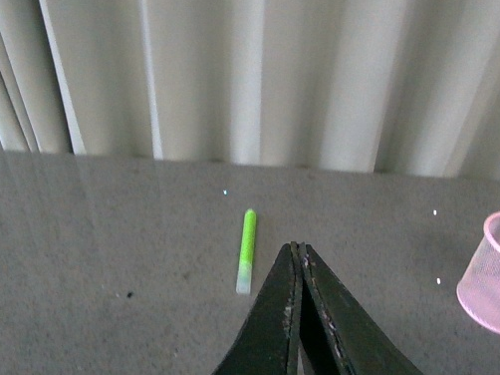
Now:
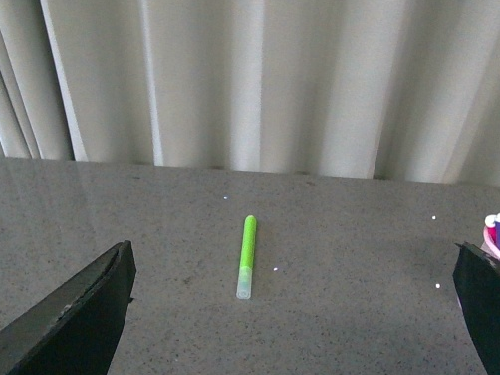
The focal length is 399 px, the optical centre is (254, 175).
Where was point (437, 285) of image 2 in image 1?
[438, 280]
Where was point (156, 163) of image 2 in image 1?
[156, 156]
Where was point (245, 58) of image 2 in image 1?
[245, 51]
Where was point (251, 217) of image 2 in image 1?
[251, 212]
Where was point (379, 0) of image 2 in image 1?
out of view
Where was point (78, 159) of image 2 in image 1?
[76, 152]
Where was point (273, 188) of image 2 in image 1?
[273, 183]
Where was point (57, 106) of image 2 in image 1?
[55, 99]
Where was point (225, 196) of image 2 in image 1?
[225, 190]
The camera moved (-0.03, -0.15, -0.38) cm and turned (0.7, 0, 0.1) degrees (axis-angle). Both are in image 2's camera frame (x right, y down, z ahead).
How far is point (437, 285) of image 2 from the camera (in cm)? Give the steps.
Match in image 1: (438, 280)
Lens distortion: small
With the camera's turn undone = (438, 280) rotated by (-0.7, 0, -0.1) degrees = (439, 285)
Disparity in x = 439 − 437 = 2 px, too small to triangulate
Depth ≈ 46.9 cm
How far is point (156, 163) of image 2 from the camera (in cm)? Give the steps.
Match in image 1: (156, 156)
Lens distortion: small
With the camera's turn undone = (156, 156) rotated by (-0.7, 0, -0.1) degrees = (156, 161)
Disparity in y = 161 − 163 = -2 px, too small to triangulate
Depth ≈ 68.3 cm
